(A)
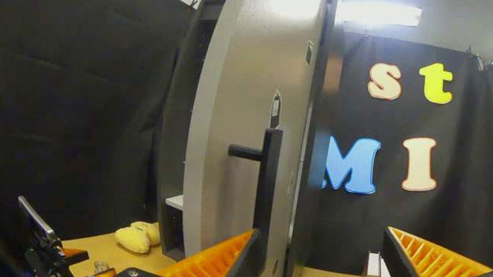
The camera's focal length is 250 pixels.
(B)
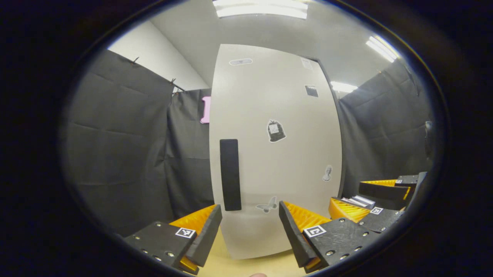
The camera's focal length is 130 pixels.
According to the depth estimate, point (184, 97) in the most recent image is 110.3 cm from the camera.
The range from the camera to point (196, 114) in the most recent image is 104.3 cm.
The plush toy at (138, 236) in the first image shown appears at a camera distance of 61.0 cm.
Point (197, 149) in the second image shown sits 93.4 cm from the camera.
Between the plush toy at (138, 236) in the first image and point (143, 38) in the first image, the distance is 73.6 cm.
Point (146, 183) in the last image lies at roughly 62.7 cm from the camera.
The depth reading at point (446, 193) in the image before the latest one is 67.8 cm.
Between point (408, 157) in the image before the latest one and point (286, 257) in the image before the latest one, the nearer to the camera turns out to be point (286, 257) in the image before the latest one.
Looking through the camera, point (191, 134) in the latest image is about 96.8 cm away.
